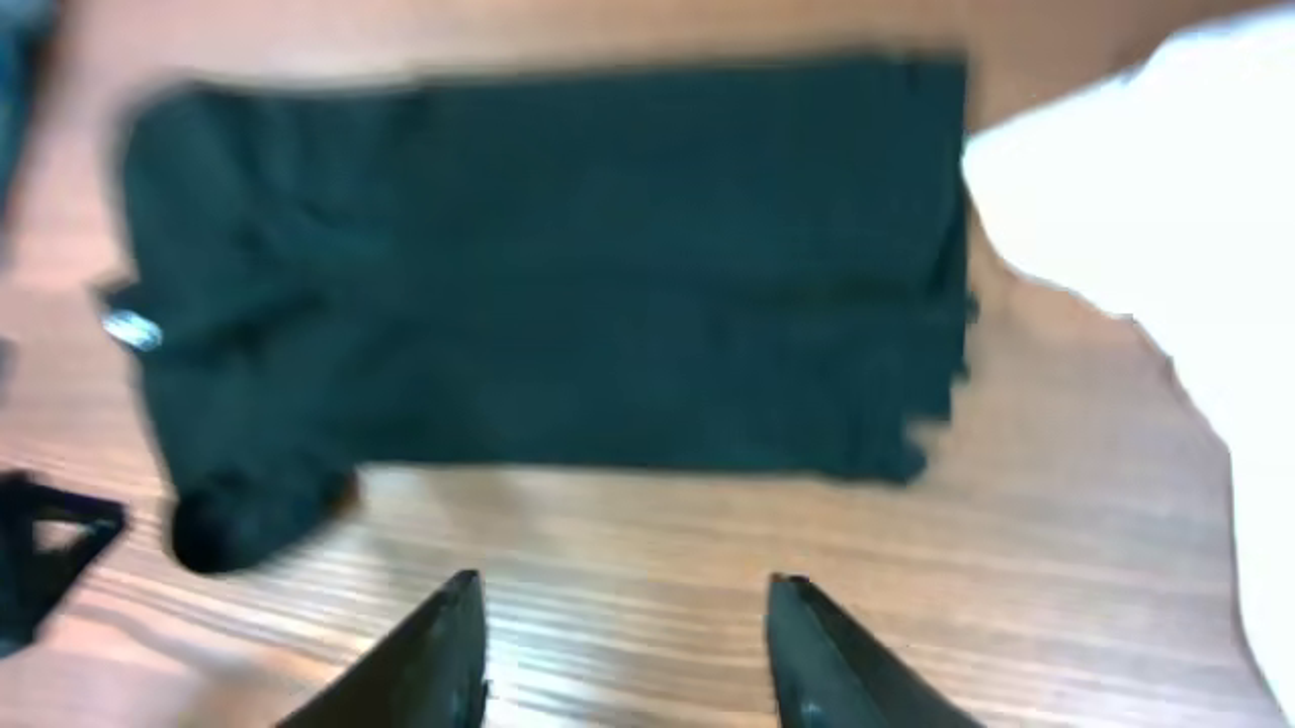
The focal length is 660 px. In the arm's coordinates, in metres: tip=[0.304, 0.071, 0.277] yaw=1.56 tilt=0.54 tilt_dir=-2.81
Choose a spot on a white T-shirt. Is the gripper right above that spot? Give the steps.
White T-shirt: pixel (1134, 203)
Going straight down, the gripper lands at: (742, 460)
Offset right in the picture ~ 0.198 m
Offset up in the picture ~ 0.134 m
Picture right, in the arm's axes = (cos(yaw), sin(yaw)) = (cos(1.56), sin(1.56)) = (0.011, 1.000)
Picture up, in the arm's axes = (-sin(yaw), cos(yaw)) = (-1.000, 0.011)
Move = offset right * picture right + offset up * picture up = 0.198 * (0.011, 1.000) + 0.134 * (-1.000, 0.011) = (-0.132, 0.199) m
New position = tip + move = (0.304, 0.071) + (-0.132, 0.199) = (0.172, 0.270) m
Distance to move = sqrt((-0.132)**2 + 0.199**2) = 0.239 m
Lined up (within 0.02 m)? 0.239 >= 0.02, so no
